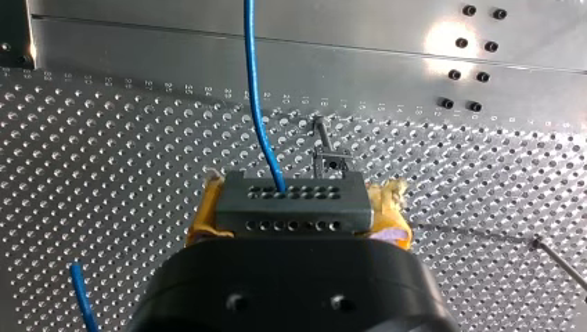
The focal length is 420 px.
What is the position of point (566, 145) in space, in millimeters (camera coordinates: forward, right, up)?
(469, 305, 36)

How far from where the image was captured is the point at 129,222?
0.51 metres

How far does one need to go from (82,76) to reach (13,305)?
334 mm

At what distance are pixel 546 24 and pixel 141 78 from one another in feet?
1.38

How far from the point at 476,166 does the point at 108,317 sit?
1.657 feet

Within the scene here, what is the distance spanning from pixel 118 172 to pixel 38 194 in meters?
0.10

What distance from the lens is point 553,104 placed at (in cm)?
45.2

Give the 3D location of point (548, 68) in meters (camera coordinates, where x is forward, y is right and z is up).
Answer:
(0.438, 0.266, 0.114)

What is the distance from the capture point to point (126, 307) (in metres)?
0.55

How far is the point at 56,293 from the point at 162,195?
8.27 inches

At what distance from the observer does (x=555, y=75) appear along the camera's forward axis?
44.1 cm

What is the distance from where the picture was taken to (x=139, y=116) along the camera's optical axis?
46.0 cm

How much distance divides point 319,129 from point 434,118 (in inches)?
4.99

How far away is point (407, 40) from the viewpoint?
43.0 cm

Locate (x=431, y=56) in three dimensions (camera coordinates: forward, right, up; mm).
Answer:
(436, 142, 127)

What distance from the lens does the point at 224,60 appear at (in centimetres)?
43.8

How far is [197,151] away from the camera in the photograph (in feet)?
1.55

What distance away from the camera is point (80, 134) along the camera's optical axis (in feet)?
1.53
